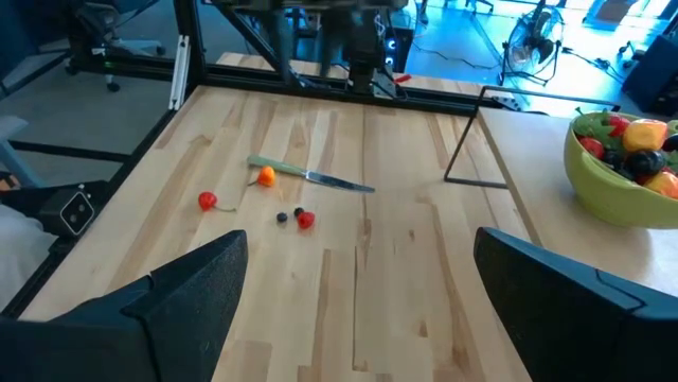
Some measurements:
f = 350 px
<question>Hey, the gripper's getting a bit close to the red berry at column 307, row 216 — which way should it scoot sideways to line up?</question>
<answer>left</answer>
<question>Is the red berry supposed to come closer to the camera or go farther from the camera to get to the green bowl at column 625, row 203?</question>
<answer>closer</answer>
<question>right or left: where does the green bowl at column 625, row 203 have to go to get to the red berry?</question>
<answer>left</answer>
